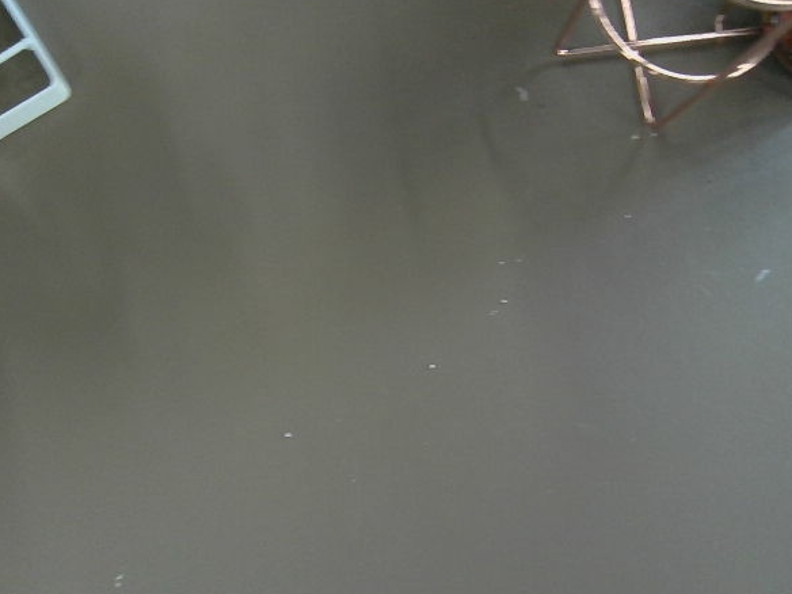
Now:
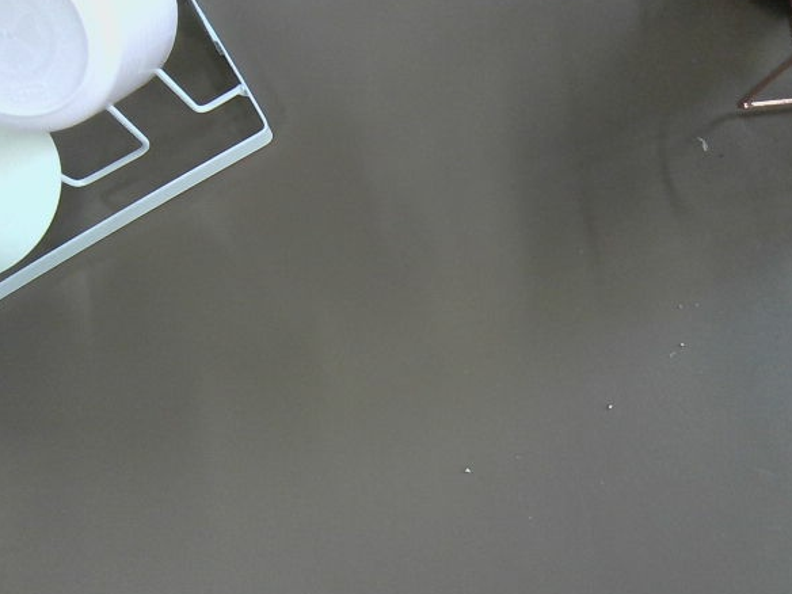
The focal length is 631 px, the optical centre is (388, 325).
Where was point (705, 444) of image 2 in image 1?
[526, 399]
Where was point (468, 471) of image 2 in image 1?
[288, 435]
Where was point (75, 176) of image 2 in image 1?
out of view
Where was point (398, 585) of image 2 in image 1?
[216, 556]
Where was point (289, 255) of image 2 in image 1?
[92, 219]
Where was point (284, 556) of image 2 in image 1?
[96, 533]
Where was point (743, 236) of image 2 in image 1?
[564, 188]
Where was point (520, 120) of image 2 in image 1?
[334, 71]
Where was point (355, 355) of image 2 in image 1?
[166, 323]
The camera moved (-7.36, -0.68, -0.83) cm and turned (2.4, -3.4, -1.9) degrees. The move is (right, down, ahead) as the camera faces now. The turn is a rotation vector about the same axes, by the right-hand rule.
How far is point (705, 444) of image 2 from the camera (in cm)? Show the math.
Match in image 1: (526, 399)
Lens distortion: small
Corrected for the turn = (526, 399) rotated by (-2.4, 3.4, 1.9) degrees = (564, 433)
Shift in x = 564 - 705 = -141 px
Pixels from centre = 564 - 388 = 176 px
Depth = (focal length * move right - pixels from centre * move ahead) / shift = (631 * (-7.36) - 176 * (-0.83)) / (-141) = (-4644.16 - (-146.08)) / (-141) = -4498.08 / (-141) = 31.9 cm
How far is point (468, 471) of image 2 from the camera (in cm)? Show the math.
Match in image 1: (288, 435)
Lens distortion: small
Corrected for the turn = (288, 435) rotated by (-2.4, 3.4, 1.9) degrees = (321, 459)
Shift in x = 321 - 468 = -147 px
Pixels from centre = 321 - 388 = -67 px
Depth = (focal length * move right - pixels from centre * move ahead) / shift = (631 * (-7.36) - (-67) * (-0.83)) / (-147) = (-4644.16 - 55.61) / (-147) = -4699.77 / (-147) = 32.0 cm
